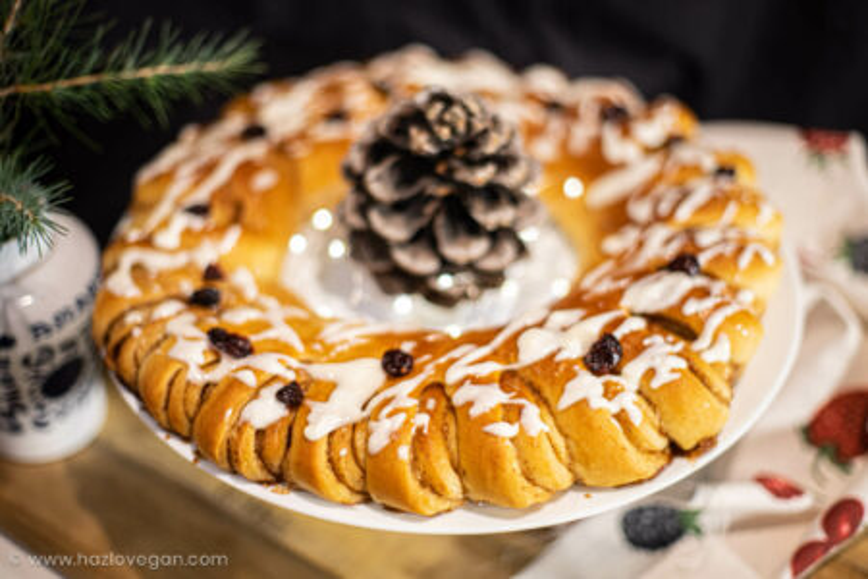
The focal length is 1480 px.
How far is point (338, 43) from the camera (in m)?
0.90
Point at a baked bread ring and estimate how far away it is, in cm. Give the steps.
Location: (469, 383)
Edge pixels: (99, 307), (770, 290)
Size in pixels = sqrt((770 - 99)^2 + (307 - 290)^2) = 671 px
Physical size: about 29.2 cm
Distance = focal length * physical size / size in pixels = 1480 * 29.2 / 671 = 64.4 cm
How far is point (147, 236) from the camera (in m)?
0.70
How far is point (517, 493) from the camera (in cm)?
58.9
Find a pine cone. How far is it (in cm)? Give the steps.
Location: (438, 197)
Edge pixels: (431, 300), (446, 91)
Size in pixels = sqrt((446 - 431)^2 + (300 - 91)^2) = 210 px
Physical size: about 9.6 cm
Distance = focal length * physical size / size in pixels = 1480 * 9.6 / 210 = 67.7 cm
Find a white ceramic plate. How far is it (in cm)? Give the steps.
Location: (573, 498)
Edge pixels: (215, 475), (787, 365)
Size in pixels = sqrt((787 - 215)^2 + (475 - 365)^2) = 582 px
Physical size: about 24.7 cm
Distance = focal length * physical size / size in pixels = 1480 * 24.7 / 582 = 62.8 cm
